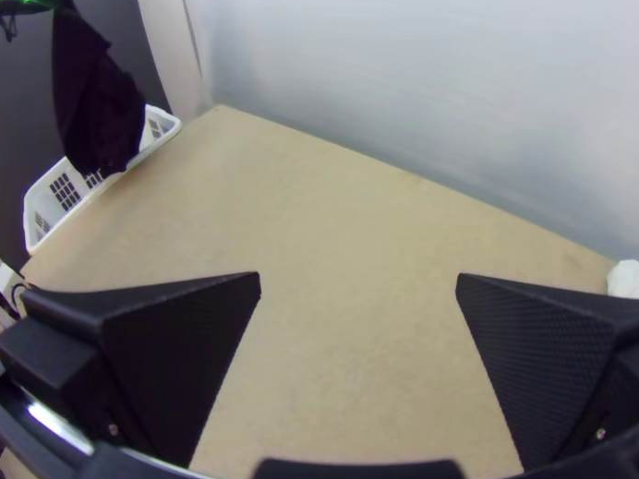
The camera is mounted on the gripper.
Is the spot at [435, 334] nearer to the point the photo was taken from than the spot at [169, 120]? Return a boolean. True
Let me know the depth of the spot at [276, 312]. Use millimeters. 404 mm.
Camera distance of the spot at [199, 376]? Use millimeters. 74 mm.
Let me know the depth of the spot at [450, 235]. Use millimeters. 435 mm.
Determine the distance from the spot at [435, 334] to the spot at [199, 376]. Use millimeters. 333 mm.
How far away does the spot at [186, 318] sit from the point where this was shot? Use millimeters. 70 mm.
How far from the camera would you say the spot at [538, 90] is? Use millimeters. 372 mm.
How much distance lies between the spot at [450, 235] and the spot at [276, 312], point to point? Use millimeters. 266 mm.
